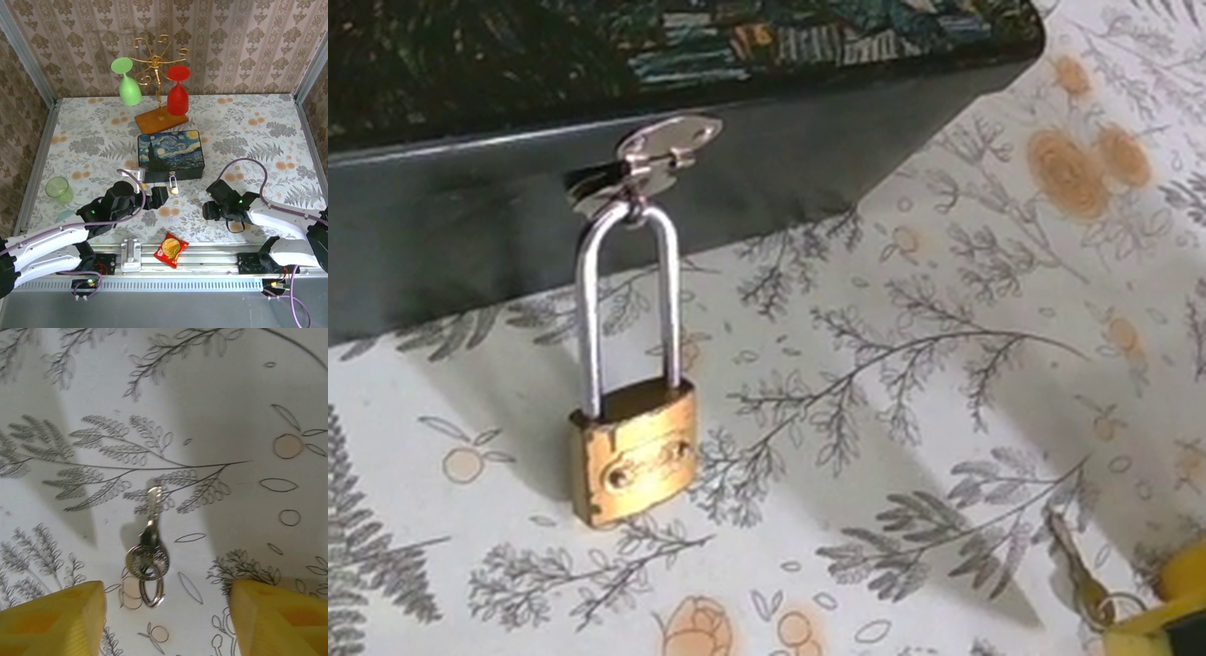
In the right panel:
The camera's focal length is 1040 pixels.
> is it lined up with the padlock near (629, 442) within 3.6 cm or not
No
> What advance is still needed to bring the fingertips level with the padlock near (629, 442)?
About 4.5 in
